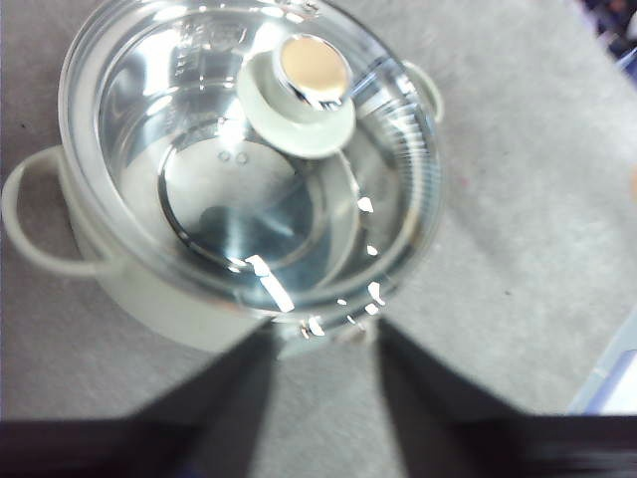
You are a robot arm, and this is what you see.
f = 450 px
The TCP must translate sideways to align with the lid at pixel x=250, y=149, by 6.7 cm to the left.
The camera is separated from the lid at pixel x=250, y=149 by 39.9 cm.
